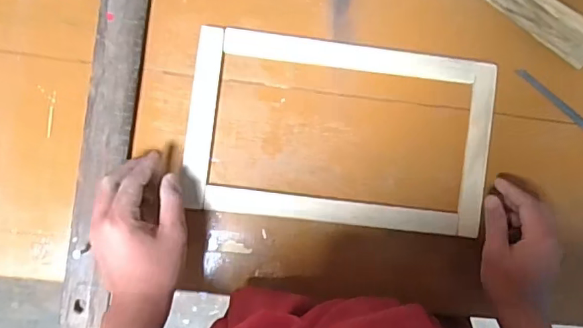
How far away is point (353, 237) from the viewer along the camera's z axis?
57.0 cm

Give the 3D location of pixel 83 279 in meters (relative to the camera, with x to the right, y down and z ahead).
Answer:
(-0.228, 0.128, 0.569)

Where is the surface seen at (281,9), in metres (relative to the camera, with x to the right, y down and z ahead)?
(-0.011, -0.181, 0.582)

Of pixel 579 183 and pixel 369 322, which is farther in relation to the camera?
pixel 579 183

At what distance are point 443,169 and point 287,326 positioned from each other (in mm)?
285

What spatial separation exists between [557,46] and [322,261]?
37.7 centimetres

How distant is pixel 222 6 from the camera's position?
1.910 ft

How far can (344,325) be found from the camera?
0.449 m

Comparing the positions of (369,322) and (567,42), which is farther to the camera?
(567,42)

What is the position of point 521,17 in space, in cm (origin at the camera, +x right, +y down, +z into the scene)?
(26.9, -17.3, 55.1)

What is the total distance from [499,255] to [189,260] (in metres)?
0.345

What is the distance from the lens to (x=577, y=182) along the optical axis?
1.864 ft

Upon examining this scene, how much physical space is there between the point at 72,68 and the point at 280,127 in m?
0.245

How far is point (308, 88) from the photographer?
0.576 metres

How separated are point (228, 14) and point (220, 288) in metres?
0.317

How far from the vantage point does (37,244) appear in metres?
0.582

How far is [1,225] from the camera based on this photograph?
22.75 inches

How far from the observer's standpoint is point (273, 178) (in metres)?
0.577

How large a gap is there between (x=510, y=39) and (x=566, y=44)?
64mm

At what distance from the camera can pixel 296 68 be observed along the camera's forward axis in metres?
0.574
